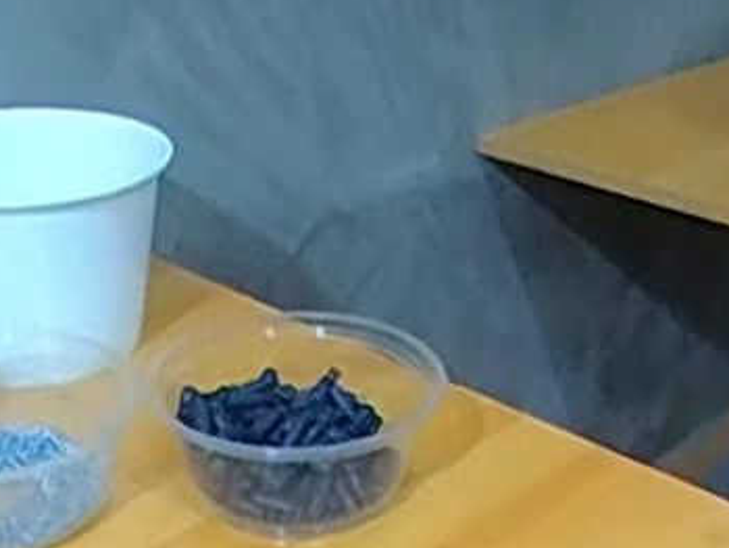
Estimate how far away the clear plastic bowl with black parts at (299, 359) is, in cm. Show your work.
Endpoints: (151, 386), (448, 386)
Physical span ~ 13.9 cm
Span in the image = 448 - 151 = 297 px
Focal length ~ 1290 px
Distance = focal length * physical span / span in the image = 1290 * 13.9 / 297 = 60.4 cm
